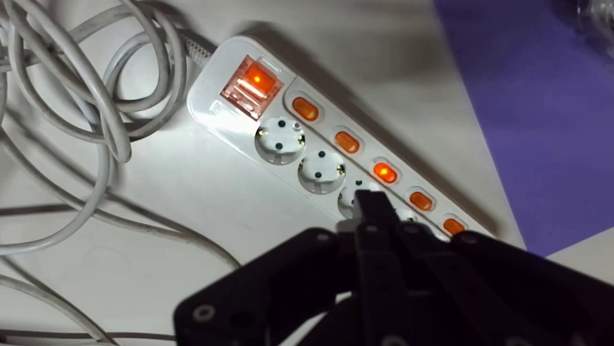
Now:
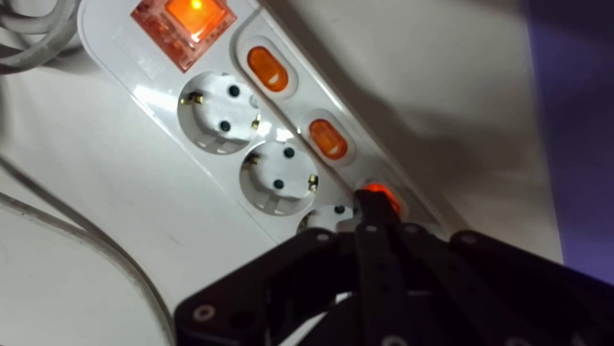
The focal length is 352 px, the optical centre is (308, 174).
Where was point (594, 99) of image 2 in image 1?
[498, 83]
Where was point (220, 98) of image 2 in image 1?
[273, 129]
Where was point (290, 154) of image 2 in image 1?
[323, 155]
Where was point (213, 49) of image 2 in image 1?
[272, 104]
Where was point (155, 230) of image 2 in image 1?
[234, 223]
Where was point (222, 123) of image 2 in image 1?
[277, 144]
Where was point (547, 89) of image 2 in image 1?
[469, 82]
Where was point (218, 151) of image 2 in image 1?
[281, 162]
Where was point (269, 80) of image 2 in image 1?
[308, 115]
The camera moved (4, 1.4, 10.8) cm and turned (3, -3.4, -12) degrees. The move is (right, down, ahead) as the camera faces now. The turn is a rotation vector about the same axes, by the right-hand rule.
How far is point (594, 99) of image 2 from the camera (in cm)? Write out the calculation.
Same point in image 1: (498, 83)
Lens distortion: small
With the camera's turn undone = (498, 83) rotated by (-3, 3.4, 12) degrees = (537, 144)
Disparity in x = 537 - 594 = -57 px
Pixels from centre = 537 - 308 = 229 px
Depth = (focal length * move right - pixels from centre * move ahead) / disparity = (352 * 4 - 229 * 10.8) / (-57) = (1408 - 2473.2) / (-57) = -1065.2 / (-57) = 18.7 cm
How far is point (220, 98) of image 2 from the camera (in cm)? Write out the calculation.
Same point in image 1: (273, 129)
Lens distortion: small
With the camera's turn undone = (273, 129) rotated by (-3, 3.4, 12) degrees = (302, 144)
Disparity in x = 302 - 220 = 82 px
Pixels from centre = 302 - 308 = -6 px
Depth = (focal length * move right - pixels from centre * move ahead) / disparity = (352 * 4 - (-6) * 10.8) / 82 = (1408 - (-64.8)) / 82 = 1472.8 / 82 = 18.0 cm
